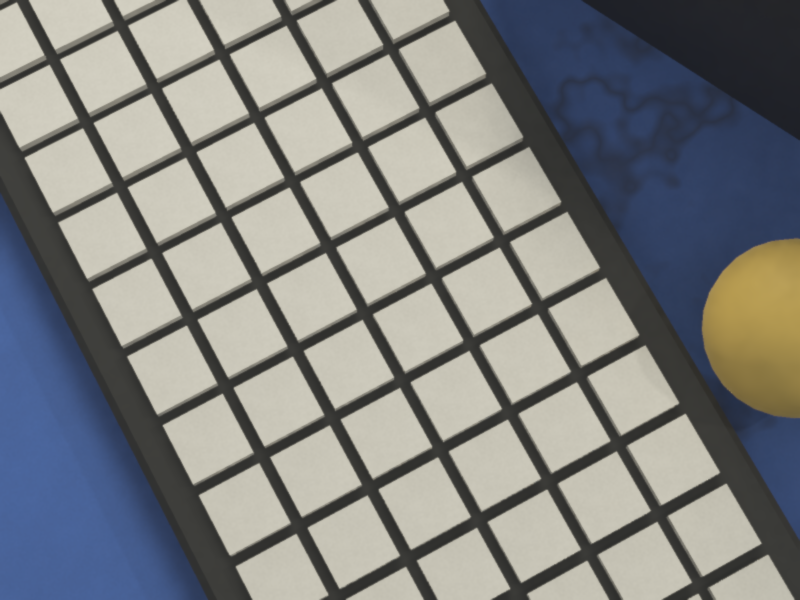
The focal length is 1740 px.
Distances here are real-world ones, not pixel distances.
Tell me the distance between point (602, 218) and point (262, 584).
That's roughly 12.2 cm.
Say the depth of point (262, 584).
About 40.5 cm.
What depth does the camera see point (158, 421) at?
About 41.7 cm.
